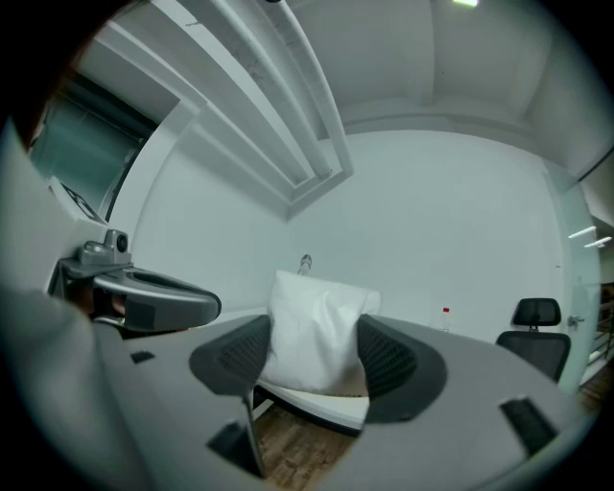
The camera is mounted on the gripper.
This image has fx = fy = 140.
Who's farther from the camera here, the pack near (316, 308) or the surface at (248, 359)? From the camera's viewpoint, the farther of the pack near (316, 308) and the surface at (248, 359) is the pack near (316, 308).
Who's farther from the camera here, the surface at (199, 198) or the surface at (262, 160)? From the camera's viewpoint, the farther of the surface at (199, 198) and the surface at (262, 160) is the surface at (262, 160).
Who's farther from the camera here, the surface at (186, 257) or the surface at (254, 123)? From the camera's viewpoint, the farther of the surface at (186, 257) and the surface at (254, 123) is the surface at (254, 123).
Who's farther from the camera here, the surface at (200, 315) or the surface at (345, 207)? From the camera's viewpoint, the farther of the surface at (200, 315) and the surface at (345, 207) is the surface at (345, 207).
From the surface at (262, 160), how far is the pack near (316, 308)? The pack near (316, 308) lies at a distance from the surface at (262, 160) of about 111.2 centimetres.
Straight-line distance, the surface at (199, 198) to the surface at (254, 123)? Between the surface at (199, 198) and the surface at (254, 123), the distance is 59.6 centimetres.
In three-dimensional space, how far apart are the surface at (248, 359) and the surface at (200, 315)? Measured point to point, the surface at (248, 359) and the surface at (200, 315) are 6.1 centimetres apart.
